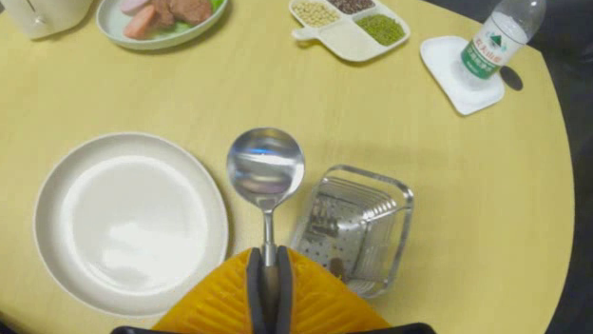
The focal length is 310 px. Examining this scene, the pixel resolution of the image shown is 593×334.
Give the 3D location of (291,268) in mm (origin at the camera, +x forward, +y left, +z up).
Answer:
(123, 1, -49)

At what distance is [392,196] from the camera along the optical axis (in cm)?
24.4

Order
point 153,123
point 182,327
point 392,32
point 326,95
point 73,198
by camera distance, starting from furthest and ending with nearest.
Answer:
point 392,32 > point 326,95 > point 153,123 > point 73,198 > point 182,327

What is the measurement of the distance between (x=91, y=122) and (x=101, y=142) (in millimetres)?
68

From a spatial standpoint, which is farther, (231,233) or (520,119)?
(520,119)

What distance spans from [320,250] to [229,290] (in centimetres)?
21.3

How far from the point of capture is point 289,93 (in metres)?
0.376

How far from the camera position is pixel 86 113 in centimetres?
33.2

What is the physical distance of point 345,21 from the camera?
41.7 centimetres

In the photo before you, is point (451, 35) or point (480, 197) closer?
point (480, 197)

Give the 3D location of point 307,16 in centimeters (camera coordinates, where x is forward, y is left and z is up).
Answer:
(41.5, -2.0, 25.5)

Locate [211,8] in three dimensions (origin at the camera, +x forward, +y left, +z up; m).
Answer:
(0.395, 0.125, 0.269)

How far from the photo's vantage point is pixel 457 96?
393mm

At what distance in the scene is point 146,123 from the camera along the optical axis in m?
0.339

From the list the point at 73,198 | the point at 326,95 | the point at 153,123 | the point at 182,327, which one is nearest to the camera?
the point at 182,327

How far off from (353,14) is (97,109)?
40.8 centimetres

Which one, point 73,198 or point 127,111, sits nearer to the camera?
point 73,198

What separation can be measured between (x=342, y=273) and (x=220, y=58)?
13.35 inches

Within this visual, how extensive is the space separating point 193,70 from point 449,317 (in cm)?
48.0

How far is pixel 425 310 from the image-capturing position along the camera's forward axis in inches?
11.62

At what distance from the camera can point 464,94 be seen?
0.396 metres

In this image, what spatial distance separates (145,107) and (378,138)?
11.41 inches

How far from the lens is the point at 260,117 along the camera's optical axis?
0.359 metres
